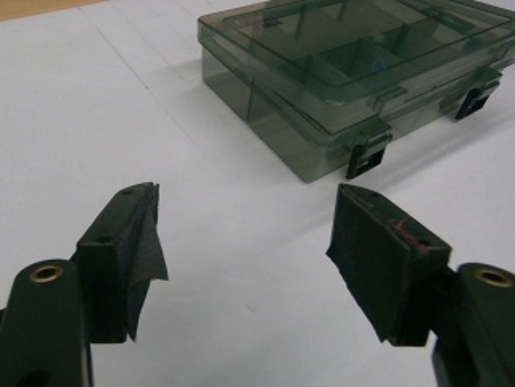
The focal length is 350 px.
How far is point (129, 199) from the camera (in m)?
0.091
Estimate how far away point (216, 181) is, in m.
0.212
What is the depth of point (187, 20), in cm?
33.9
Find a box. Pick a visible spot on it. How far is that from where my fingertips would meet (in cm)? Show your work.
Where the fingertips would meet: at (241, 217), depth ≈ 11.4 cm
Box: at (337, 73), depth ≈ 21.7 cm
Ahead = object depth - fingertip depth = 21.7 - 11.4 = 10.3 cm
Right of the fingertips ≈ 6.9 cm
Down from the fingertips ≈ -8.3 cm
Straight-line distance = sqrt(ahead^2 + right^2 + down^2) = sqrt(10.3^2 + 6.9^2 + (-8.3)^2) = 14.9 cm
